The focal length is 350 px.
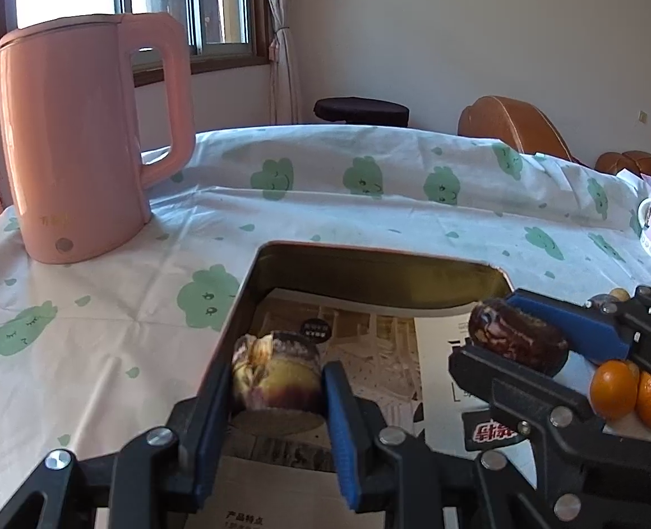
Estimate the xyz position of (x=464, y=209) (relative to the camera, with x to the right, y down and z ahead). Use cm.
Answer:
(15.6, -6.2, 35.8)

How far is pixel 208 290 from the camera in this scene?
0.224 metres

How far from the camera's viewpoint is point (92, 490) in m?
0.052

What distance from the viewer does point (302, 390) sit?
0.100m

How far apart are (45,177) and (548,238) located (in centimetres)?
49.8

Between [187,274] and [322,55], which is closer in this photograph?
[187,274]

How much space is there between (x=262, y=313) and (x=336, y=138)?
24.5cm

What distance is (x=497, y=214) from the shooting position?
360mm

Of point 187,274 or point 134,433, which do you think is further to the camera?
point 187,274

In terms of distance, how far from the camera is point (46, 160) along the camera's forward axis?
0.650 ft

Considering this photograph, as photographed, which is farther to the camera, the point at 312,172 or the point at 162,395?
the point at 312,172

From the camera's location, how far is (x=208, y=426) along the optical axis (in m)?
0.078

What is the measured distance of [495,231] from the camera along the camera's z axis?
32.7 cm

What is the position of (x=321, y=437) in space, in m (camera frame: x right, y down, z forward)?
(0.000, 0.080, 0.144)

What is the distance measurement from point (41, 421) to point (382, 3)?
103.66 inches

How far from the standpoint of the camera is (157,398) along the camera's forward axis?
5.91 inches

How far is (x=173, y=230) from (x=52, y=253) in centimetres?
11.6

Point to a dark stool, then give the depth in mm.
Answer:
[361,112], 1856 mm
